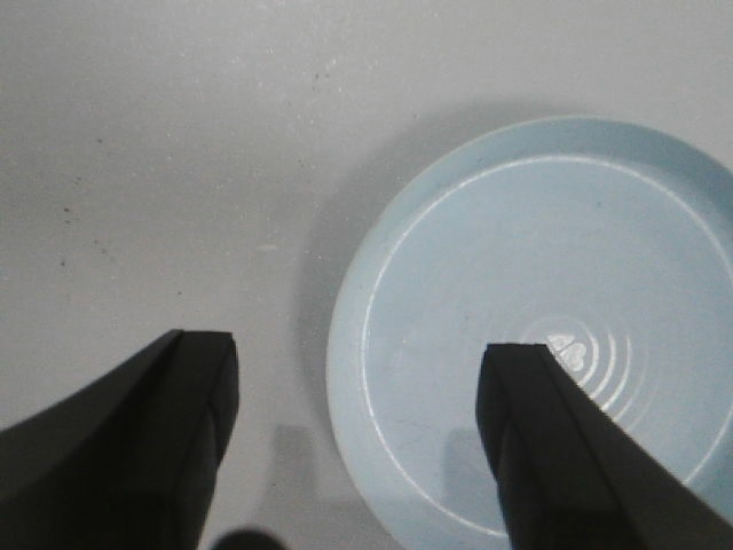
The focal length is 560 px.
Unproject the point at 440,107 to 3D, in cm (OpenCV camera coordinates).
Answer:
(2.8, -5.5, 21.7)

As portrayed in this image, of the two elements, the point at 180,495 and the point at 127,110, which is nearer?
the point at 180,495

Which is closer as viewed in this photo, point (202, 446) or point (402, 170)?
point (202, 446)

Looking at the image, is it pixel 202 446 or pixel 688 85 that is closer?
pixel 202 446

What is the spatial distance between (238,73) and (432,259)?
0.335 feet

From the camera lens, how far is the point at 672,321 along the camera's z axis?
22.8 cm

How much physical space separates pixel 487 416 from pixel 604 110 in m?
0.16

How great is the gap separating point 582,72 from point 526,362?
0.502ft

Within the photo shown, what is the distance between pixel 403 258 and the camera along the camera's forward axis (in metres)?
0.22

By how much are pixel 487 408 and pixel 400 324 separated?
0.12 meters

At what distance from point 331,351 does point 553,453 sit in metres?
0.15

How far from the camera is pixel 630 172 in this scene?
222 mm

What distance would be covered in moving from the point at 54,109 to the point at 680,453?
280mm

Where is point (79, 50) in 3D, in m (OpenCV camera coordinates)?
(-0.106, -0.073, 0.209)

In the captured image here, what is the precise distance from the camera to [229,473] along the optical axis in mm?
222

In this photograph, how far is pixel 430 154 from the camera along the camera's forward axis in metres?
0.22

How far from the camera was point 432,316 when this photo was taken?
0.22 m

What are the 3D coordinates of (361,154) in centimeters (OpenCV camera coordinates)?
(-0.2, -3.7, 21.6)

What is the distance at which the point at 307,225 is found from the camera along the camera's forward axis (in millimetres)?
217

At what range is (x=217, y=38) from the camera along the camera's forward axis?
0.693ft

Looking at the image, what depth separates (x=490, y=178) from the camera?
0.721ft
